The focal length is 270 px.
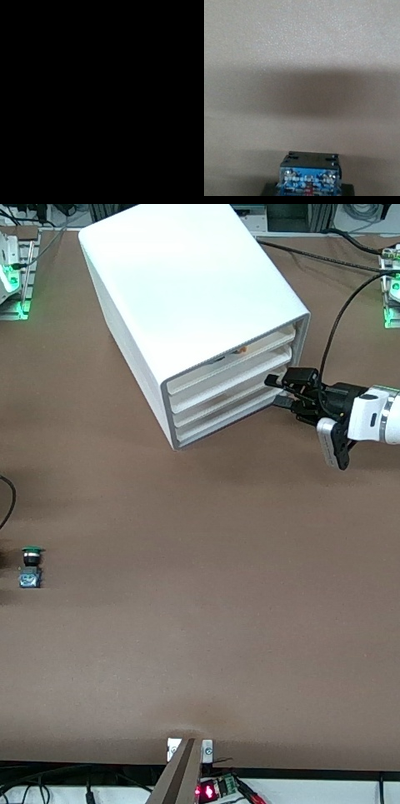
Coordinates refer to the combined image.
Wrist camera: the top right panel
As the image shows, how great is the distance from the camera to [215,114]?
0.180 meters

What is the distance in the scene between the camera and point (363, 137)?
6.66 inches

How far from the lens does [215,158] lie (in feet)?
0.602

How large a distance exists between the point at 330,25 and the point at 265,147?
0.087 m

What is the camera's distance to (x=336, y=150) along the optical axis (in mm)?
172

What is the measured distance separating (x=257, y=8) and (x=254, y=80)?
4.3 cm

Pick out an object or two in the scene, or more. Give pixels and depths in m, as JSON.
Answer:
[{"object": "blue-grey contact block", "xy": [310, 178], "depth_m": 0.148}]

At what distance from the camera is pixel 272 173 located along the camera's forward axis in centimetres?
18.0

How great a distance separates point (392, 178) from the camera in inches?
6.69

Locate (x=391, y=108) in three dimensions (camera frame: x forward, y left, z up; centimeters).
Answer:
(16.5, -5.6, -0.7)

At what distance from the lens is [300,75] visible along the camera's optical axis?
0.170 meters

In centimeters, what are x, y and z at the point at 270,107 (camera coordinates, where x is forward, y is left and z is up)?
(17.5, 2.0, -0.6)

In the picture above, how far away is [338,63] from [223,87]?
0.073 meters

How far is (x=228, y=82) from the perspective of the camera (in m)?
0.176

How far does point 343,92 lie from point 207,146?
0.311 feet
